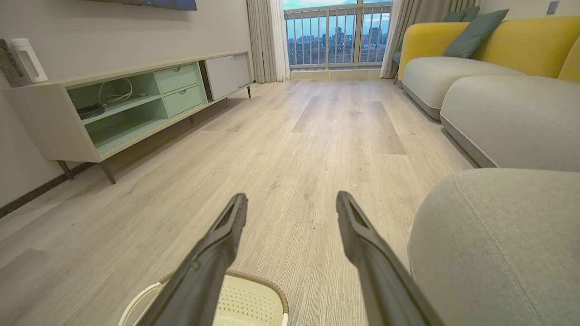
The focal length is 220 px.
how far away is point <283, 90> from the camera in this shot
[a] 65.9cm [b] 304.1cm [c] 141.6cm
b
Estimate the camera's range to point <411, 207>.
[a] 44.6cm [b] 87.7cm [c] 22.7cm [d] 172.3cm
b
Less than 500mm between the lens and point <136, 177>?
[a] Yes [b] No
b
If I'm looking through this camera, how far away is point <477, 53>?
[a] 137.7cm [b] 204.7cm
b
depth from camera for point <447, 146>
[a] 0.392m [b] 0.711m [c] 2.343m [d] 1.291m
d
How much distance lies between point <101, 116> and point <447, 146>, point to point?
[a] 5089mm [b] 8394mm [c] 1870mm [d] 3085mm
c
